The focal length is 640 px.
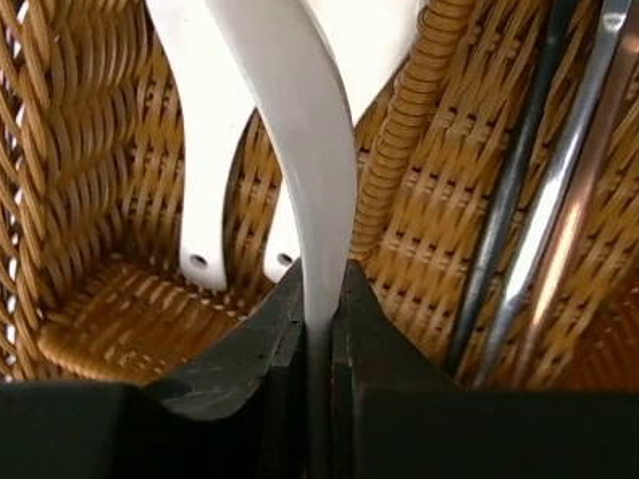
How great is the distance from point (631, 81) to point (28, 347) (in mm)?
203

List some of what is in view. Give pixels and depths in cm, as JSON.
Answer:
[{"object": "white ceramic soup spoon", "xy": [283, 86], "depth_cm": 10.4}]

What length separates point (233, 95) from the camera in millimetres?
192

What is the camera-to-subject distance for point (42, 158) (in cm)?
17.5

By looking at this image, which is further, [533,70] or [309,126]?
[533,70]

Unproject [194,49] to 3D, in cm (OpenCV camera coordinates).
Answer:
(-3.6, -5.6, 18.3)

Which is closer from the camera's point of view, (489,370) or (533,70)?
(533,70)

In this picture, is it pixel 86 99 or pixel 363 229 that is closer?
pixel 363 229

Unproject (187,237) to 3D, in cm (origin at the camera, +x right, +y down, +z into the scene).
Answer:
(-4.6, -0.1, 22.5)

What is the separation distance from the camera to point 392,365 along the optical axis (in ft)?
0.282

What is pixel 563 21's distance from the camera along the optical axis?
0.527ft

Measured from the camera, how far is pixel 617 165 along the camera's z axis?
181mm

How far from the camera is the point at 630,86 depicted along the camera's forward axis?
0.167 meters

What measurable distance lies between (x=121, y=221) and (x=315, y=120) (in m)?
0.153

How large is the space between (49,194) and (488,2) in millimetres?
137

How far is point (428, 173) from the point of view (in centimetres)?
20.1

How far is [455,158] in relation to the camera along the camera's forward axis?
196mm
